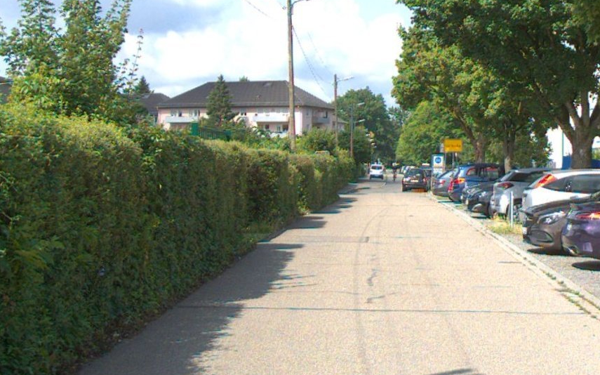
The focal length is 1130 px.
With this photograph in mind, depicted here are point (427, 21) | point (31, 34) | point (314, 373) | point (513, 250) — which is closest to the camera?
point (314, 373)

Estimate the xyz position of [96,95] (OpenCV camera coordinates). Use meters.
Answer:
(-2.20, -0.95, 12.58)

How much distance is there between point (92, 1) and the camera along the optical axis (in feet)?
43.5

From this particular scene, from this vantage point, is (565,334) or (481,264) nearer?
(565,334)

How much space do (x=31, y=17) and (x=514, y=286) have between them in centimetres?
659

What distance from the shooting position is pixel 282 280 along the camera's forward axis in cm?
1498

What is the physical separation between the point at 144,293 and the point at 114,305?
4.86 ft

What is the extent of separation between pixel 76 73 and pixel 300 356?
179 inches

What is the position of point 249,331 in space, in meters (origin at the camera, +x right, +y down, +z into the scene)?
(-0.46, 1.26, 10.56)

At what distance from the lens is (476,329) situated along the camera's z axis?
10.6 meters

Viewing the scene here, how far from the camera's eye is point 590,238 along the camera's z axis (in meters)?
16.6

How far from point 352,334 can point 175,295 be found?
3.07 metres

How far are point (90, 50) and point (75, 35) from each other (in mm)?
816

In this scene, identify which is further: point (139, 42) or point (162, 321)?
point (139, 42)

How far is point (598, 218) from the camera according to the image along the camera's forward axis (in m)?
16.5

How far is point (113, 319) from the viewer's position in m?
10.3

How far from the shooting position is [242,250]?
18.6 m

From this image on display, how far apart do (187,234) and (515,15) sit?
37.8ft

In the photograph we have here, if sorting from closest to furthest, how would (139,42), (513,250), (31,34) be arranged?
(31,34), (139,42), (513,250)

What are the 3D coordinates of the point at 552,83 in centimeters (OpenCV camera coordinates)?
(579, -228, 2557)

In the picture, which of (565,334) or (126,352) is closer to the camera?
(126,352)

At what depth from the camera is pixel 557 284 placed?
14714 mm

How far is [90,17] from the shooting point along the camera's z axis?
13.5m
